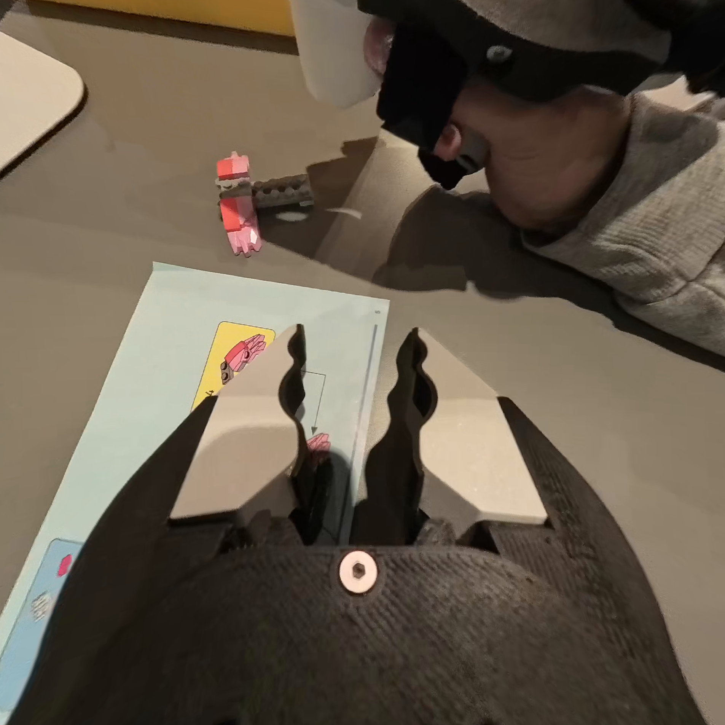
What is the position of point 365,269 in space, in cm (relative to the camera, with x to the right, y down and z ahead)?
(0.2, -5.0, 16.5)

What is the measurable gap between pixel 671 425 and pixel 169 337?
24.4 centimetres

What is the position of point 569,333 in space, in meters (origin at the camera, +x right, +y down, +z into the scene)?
(0.105, -0.015, 0.156)

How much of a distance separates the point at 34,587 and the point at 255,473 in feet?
0.437

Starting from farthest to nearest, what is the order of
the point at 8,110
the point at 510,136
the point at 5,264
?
the point at 8,110 > the point at 5,264 > the point at 510,136

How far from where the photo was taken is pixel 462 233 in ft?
0.566

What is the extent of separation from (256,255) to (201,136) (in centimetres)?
9.4

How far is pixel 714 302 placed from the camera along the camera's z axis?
0.426 feet

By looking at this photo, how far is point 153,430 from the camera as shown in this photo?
139 mm

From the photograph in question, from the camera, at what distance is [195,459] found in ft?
0.239

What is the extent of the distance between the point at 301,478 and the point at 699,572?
0.569 ft

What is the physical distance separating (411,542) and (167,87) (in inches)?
11.98

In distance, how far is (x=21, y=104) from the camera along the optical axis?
0.622ft

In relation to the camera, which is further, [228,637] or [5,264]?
[5,264]

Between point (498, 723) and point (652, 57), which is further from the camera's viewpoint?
point (652, 57)

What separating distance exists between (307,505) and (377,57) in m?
0.150

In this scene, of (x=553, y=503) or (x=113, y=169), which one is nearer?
(x=553, y=503)

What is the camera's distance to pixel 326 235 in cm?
17.1

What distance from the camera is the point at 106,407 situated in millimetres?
142

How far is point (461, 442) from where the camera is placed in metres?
0.078

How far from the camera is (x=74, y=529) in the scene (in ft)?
0.418

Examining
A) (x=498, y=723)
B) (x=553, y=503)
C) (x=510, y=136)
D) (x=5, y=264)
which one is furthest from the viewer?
(x=5, y=264)

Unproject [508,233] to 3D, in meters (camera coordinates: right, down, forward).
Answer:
(0.082, -0.073, 0.173)
